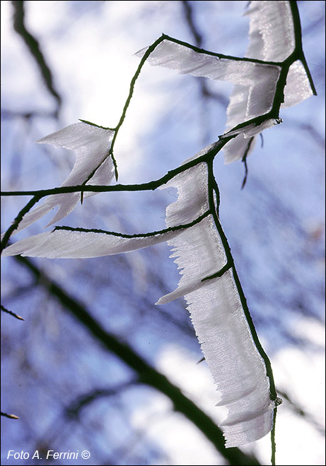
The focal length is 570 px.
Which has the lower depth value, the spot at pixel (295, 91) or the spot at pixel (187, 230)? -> the spot at pixel (187, 230)
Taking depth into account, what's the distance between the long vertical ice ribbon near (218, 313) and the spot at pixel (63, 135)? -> about 13.7 centimetres
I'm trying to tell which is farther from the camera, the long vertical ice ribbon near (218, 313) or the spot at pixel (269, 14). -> the spot at pixel (269, 14)
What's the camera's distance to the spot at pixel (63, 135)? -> about 33.6 centimetres
